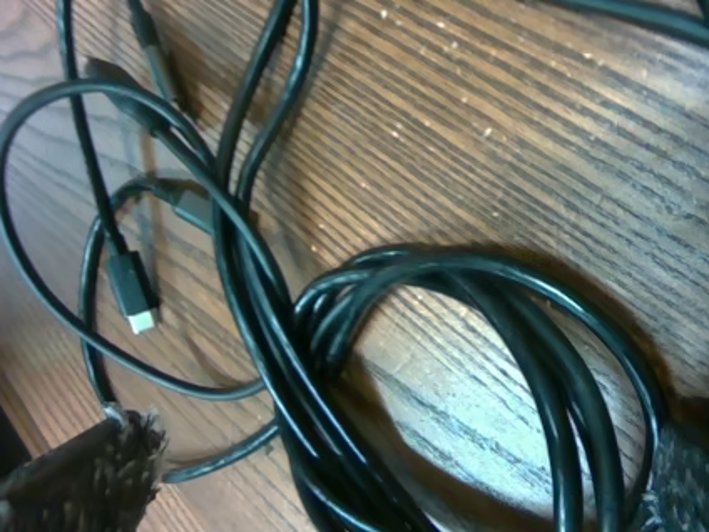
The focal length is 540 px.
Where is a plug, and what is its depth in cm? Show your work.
Location: (129, 281)
Opposite edges: (117, 254), (149, 328)
Span in pixels = sqrt((149 - 117)**2 + (328 - 254)**2) = 81 px
Real span ~ 2.9 cm
Distance = focal length * real span / span in pixels = 540 * 2.9 / 81 = 19.3 cm
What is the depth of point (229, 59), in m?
0.166
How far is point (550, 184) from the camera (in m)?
0.115
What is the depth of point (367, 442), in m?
0.137
